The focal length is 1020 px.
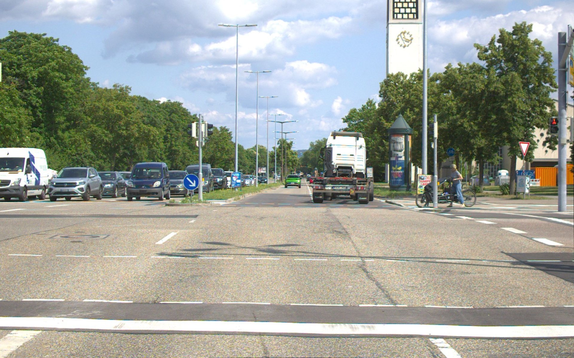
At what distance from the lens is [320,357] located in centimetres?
777

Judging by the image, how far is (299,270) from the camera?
45.2 ft

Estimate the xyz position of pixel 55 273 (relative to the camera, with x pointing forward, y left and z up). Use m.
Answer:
(12.87, 2.89, -1.22)

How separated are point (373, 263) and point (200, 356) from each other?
23.6 feet

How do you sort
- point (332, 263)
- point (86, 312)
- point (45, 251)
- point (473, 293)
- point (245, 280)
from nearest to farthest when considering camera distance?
point (86, 312)
point (473, 293)
point (245, 280)
point (332, 263)
point (45, 251)

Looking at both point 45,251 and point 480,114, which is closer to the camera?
point 45,251

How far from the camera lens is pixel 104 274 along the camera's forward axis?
42.0 ft

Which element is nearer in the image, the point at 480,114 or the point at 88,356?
the point at 88,356

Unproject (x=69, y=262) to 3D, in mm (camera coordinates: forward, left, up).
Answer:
(14169, 2986, -1200)

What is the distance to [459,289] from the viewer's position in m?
12.1

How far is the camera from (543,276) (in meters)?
13.4

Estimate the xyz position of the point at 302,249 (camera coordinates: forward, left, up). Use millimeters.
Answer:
(16941, -286, -1216)

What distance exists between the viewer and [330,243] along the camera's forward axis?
18128 millimetres

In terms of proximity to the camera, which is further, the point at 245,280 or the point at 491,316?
the point at 245,280

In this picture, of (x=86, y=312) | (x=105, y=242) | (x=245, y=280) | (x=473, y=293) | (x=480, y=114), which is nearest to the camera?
(x=86, y=312)

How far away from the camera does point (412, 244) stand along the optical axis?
59.2 feet

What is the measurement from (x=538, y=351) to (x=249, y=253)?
7.99 meters

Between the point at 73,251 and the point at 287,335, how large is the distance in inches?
309

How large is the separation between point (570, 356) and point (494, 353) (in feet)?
1.92

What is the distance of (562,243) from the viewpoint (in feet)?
59.2

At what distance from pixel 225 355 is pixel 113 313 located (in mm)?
2155

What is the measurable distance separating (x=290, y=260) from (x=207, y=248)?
2252 mm

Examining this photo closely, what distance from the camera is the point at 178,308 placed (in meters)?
10.0
